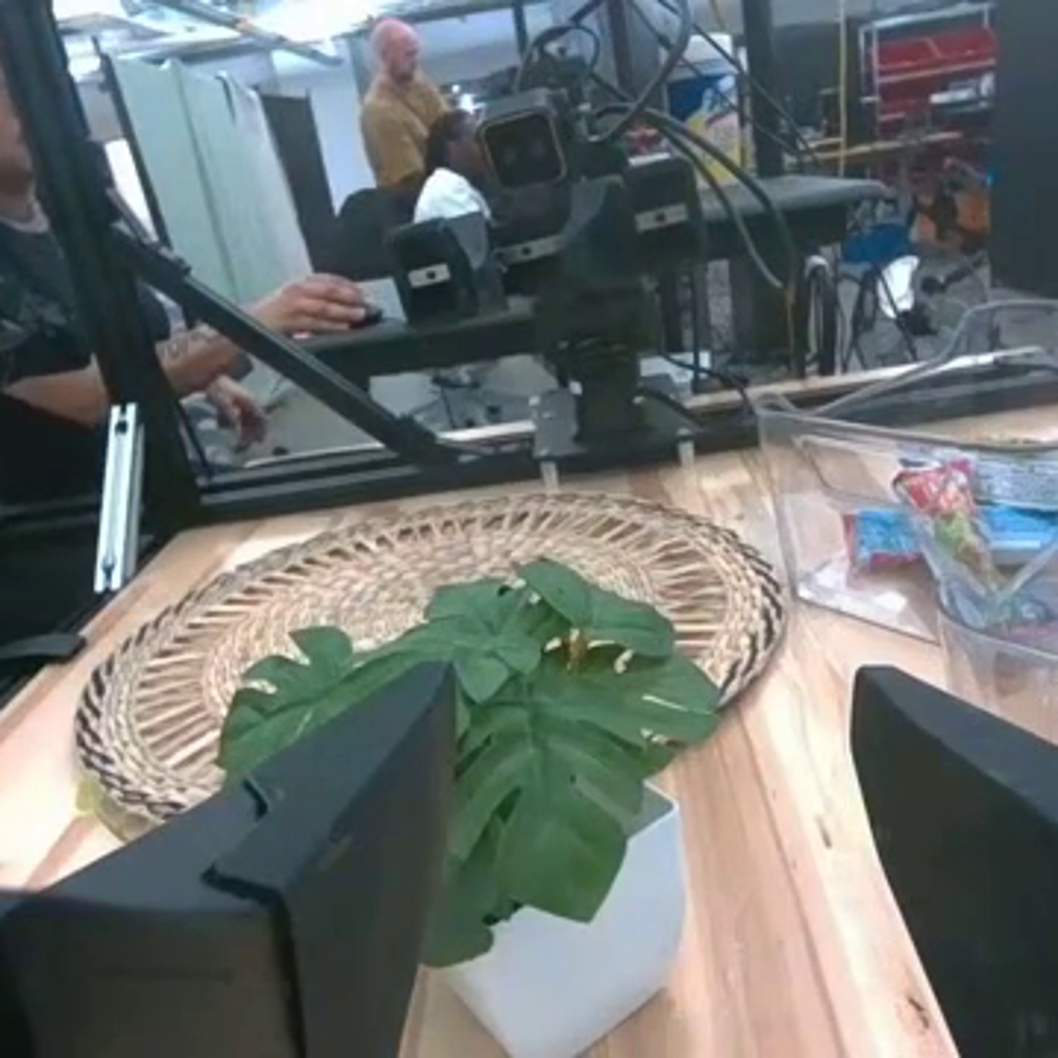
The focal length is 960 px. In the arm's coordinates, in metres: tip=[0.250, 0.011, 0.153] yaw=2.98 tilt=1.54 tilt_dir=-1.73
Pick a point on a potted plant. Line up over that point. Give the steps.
Potted plant: pixel (553, 633)
Spot straight below the gripper: below the image
Gap right in the image ≈ -0.020 m
Gap up in the image ≈ 0.125 m
Image right, in the arm's axes = (cos(yaw), sin(yaw)) = (cos(2.98), sin(2.98)) = (-0.987, 0.161)
Image up, in the arm's axes = (-sin(yaw), cos(yaw)) = (-0.161, -0.987)
Move = gap right · image right + gap up · image up = -0.020 · (-0.987, 0.161) + 0.125 · (-0.161, -0.987) = (0.000, -0.127) m
Target = tip + move = (0.250, 0.011) + (0.000, -0.127) = (0.250, -0.116) m
Distance to move = √(0.000² + (-0.127)²) = 0.127 m
Lined up already (within 0.02 m)? 0.127 ≥ 0.02, so no
